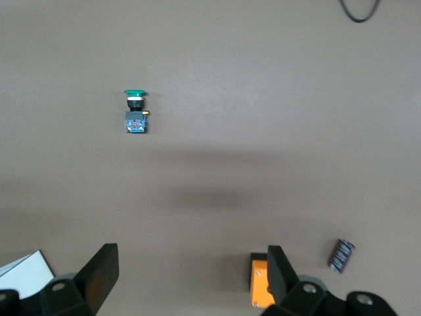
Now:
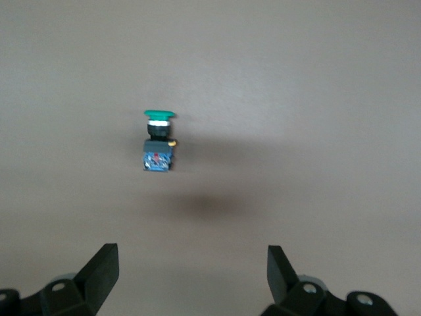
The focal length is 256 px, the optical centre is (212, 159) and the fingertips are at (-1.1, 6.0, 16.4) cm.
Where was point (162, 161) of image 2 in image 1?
[139, 125]
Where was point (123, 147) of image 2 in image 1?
[111, 118]
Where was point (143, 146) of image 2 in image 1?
[125, 115]
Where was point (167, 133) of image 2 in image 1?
[141, 105]
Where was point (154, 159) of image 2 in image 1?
[133, 124]
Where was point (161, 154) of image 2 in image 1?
[138, 120]
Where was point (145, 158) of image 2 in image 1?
[127, 124]
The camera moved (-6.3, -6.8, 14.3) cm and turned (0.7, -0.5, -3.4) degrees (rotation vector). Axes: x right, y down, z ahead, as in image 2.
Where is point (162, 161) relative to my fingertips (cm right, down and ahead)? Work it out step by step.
Match in image 1: (139, 125)
Lens distortion: small
Without the rotation = (139, 125) rotated by (-0.7, 0.5, 3.4) degrees = (144, 124)
Shift in y = 124 - 161 = -37 px
Pixels from centre = 124 - 159 = -35 px
Depth = (focal length * move down - pixels from centre * move ahead) / shift = (256 * (-6.8) - (-35) * 14.3) / (-37) = (-1740.8 - (-500.5)) / (-37) = -1240.3 / (-37) = 33.5 cm
Right of the camera = (x - centre x) * depth / focal length = (162 - 212) * 33.5 / 256 = -6.5 cm
Down from the camera = (y - centre y) * depth / focal length = (161 - 159) * 33.5 / 256 = 0.3 cm
Offset = (right, down, depth) - fingertips = (-6.5, 0.3, 33.5) - (-1.1, 6.0, 16.4) = (-5.4, -5.7, 17.1) cm
Between the fingers? no
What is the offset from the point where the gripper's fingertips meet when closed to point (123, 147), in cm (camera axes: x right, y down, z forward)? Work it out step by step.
Match in image 1: (111, 118)
Lens distortion: small
Without the rotation = (111, 118) rotated by (-0.7, 0.5, 3.4) degrees = (116, 116)
Shift in y = 116 - 147 = -31 px
Pixels from centre = 116 - 159 = -43 px
Depth = (focal length * move down - pixels from centre * move ahead) / shift = (256 * (-6.8) - (-43) * 14.3) / (-31) = (-1740.8 - (-614.9)) / (-31) = -1125.9 / (-31) = 36.3 cm
Right of the camera = (x - centre x) * depth / focal length = (123 - 212) * 36.3 / 256 = -12.6 cm
Down from the camera = (y - centre y) * depth / focal length = (147 - 159) * 36.3 / 256 = -1.7 cm
Offset = (right, down, depth) - fingertips = (-12.6, -1.7, 36.3) - (-1.1, 6.0, 16.4) = (-11.5, -7.7, 19.9) cm
Between the fingers? no
